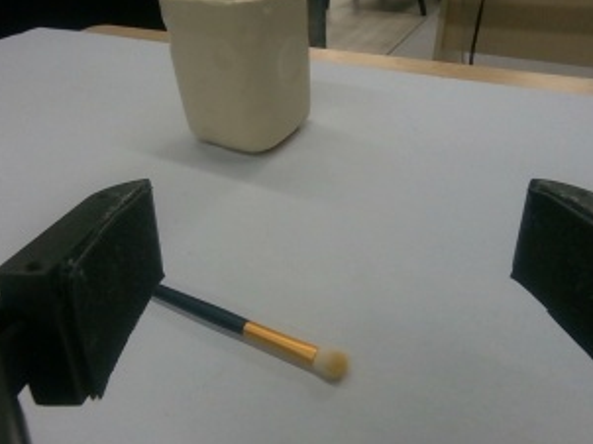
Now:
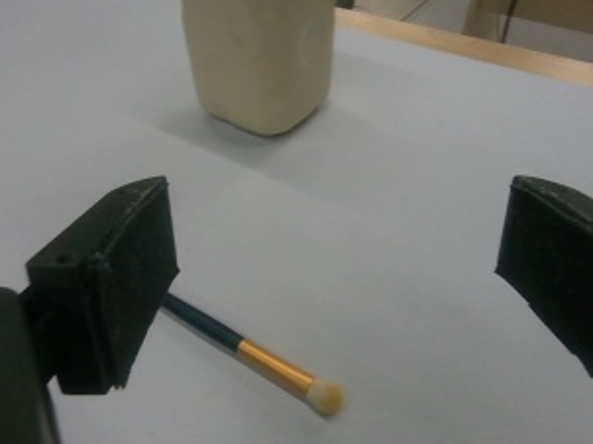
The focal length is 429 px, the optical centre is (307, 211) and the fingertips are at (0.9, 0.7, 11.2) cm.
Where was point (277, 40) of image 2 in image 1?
[259, 60]
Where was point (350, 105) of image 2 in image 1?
[331, 122]
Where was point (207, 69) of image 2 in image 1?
[195, 96]
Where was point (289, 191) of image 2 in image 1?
[280, 197]
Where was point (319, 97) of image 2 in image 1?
[300, 116]
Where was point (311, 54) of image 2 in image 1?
[289, 72]
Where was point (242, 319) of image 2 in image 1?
[244, 306]
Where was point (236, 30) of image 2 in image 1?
[221, 55]
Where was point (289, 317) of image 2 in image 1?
[290, 300]
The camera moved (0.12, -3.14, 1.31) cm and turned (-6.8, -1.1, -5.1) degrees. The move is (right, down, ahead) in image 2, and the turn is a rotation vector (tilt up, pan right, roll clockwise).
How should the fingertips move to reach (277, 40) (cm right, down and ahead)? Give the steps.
Same point in image 1: (259, 60)
Lens distortion: small
Without the rotation = (259, 60) rotated by (6.8, 1.1, 5.1) degrees = (282, -3)
Disparity in y = -3 - 40 = -43 px
Pixels from centre = -3 - 211 = -214 px
Depth = (focal length · move down - pixels from centre · move ahead) / disparity = (429 · (-3.14) - (-214) · 1.31) / (-43) = (-1347.06 - (-280.34)) / (-43) = -1066.72 / (-43) = 24.8 cm
Right of the camera = (x - centre x) · depth / focal length = (277 - 307) · 24.8 / 429 = -1.7 cm
Down from the camera = (y - centre y) · depth / focal length = (40 - 211) · 24.8 / 429 = -9.9 cm
From the fingertips = (right, down, depth) - fingertips = (-1.7, -9.9, 24.8) - (0.9, 0.7, 11.2) = (-2.6, -10.6, 13.6) cm
Would closing now pinch that exact spot? no
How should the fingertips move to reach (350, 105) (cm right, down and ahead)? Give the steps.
Same point in image 1: (331, 122)
Lens distortion: small
Without the rotation = (331, 122) rotated by (6.8, 1.1, 5.1) degrees = (351, 70)
Disparity in y = 70 - 105 = -35 px
Pixels from centre = 70 - 211 = -141 px
Depth = (focal length · move down - pixels from centre · move ahead) / disparity = (429 · (-3.14) - (-141) · 1.31) / (-35) = (-1347.06 - (-184.71)) / (-35) = -1162.35 / (-35) = 33.2 cm
Right of the camera = (x - centre x) · depth / focal length = (350 - 307) · 33.2 / 429 = 3.3 cm
Down from the camera = (y - centre y) · depth / focal length = (105 - 211) · 33.2 / 429 = -8.2 cm
From the fingertips = (right, down, depth) - fingertips = (3.3, -8.2, 33.2) - (0.9, 0.7, 11.2) = (2.4, -8.9, 22.0) cm
Would closing now pinch that exact spot? no
